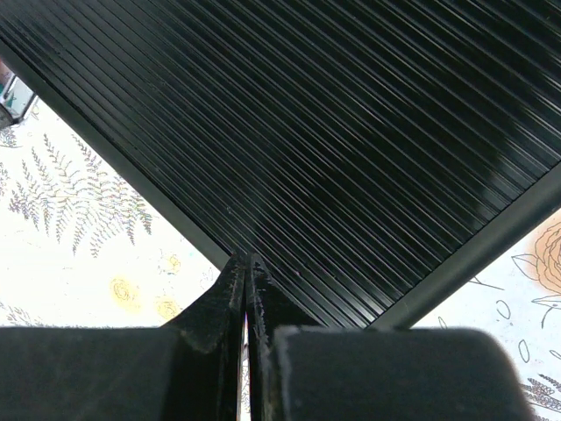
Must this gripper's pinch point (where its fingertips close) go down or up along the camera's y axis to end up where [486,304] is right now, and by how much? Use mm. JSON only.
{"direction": "down", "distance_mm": 30}

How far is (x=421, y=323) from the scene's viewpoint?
22.2 centimetres

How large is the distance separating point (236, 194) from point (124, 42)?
0.087 meters

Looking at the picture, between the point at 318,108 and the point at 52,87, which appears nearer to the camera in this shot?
the point at 318,108

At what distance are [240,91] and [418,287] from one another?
104 mm

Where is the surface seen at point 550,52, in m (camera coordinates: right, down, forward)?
(0.081, -0.048, 0.121)

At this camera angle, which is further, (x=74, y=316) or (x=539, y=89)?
(x=74, y=316)

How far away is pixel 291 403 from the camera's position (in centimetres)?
3.1

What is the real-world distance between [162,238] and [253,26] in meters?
0.169

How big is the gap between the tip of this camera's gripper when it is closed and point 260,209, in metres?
0.026

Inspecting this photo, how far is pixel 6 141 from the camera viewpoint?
299mm

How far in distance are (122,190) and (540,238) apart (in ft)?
0.839

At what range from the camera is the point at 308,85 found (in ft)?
0.478

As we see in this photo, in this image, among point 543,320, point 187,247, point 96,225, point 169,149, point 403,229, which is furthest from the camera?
point 96,225

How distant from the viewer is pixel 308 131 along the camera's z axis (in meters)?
0.149

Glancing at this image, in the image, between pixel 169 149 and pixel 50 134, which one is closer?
pixel 169 149

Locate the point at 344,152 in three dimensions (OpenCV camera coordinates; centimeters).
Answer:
(2.4, -2.2, 14.7)

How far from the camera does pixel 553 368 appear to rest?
0.205 m

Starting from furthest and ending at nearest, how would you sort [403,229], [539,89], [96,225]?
[96,225]
[403,229]
[539,89]

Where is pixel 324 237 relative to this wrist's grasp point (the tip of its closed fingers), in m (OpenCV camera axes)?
(0.031, -0.009, 0.008)

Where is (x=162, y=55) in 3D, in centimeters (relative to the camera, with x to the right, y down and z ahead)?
(-5.1, -6.7, 16.1)

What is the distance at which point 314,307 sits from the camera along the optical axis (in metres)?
0.164

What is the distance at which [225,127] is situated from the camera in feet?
0.523

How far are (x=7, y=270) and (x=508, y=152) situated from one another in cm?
40.0

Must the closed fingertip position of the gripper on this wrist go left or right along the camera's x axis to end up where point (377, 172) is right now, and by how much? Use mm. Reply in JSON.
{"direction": "right", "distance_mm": 49}

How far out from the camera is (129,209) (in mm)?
271
